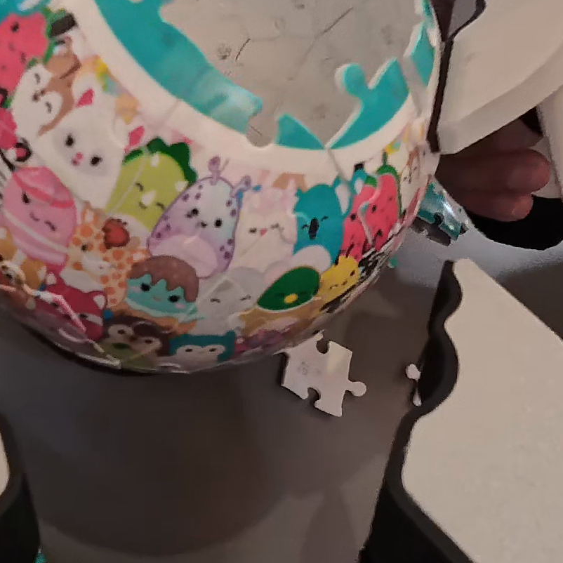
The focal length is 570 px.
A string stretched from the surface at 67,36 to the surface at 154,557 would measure 14 cm.
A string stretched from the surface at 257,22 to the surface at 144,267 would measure 6 cm.
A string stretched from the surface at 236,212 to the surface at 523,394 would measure 5 cm.
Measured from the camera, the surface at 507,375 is 9 cm away.
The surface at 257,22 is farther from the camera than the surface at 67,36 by 3 cm.
